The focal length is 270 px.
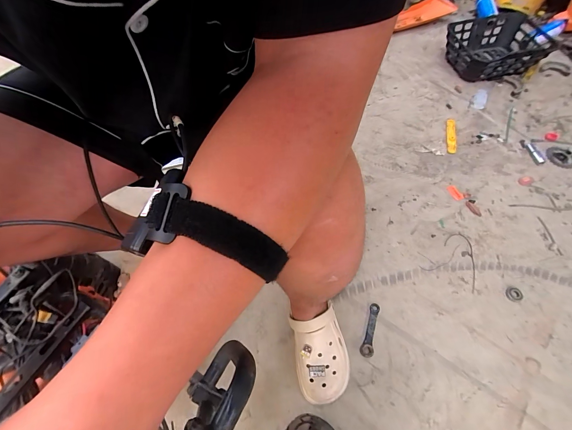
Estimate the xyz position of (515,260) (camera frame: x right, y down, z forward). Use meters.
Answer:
(0.602, 0.119, 0.714)

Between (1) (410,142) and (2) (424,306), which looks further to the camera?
(1) (410,142)

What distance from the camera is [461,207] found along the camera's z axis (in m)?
0.797

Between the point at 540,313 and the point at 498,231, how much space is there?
0.214 m

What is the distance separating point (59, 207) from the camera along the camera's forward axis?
35.7cm

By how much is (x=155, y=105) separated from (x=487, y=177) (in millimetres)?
938

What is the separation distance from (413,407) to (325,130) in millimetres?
685

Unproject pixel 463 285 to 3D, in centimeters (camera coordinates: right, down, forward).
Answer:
(45.7, 18.2, 69.9)

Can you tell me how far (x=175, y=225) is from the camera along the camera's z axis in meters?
0.147

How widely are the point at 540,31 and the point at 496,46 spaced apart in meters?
0.152

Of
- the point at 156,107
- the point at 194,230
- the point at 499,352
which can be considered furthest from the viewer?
the point at 499,352

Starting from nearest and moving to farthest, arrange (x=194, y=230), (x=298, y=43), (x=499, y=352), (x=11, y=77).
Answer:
(x=194, y=230) → (x=298, y=43) → (x=11, y=77) → (x=499, y=352)

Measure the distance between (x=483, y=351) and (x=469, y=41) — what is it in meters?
1.098

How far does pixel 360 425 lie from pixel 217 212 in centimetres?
65.3

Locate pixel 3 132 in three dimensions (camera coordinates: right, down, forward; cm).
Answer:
(-32.9, -9.6, 31.0)

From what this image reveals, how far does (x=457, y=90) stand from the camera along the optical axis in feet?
3.284

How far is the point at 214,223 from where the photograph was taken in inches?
5.62

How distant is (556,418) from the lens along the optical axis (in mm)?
563

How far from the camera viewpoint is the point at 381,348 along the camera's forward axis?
635 mm

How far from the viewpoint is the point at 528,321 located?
25.31 inches

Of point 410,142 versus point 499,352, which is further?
point 410,142

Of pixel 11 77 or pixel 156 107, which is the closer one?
pixel 156 107

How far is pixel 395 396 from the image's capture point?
596 mm
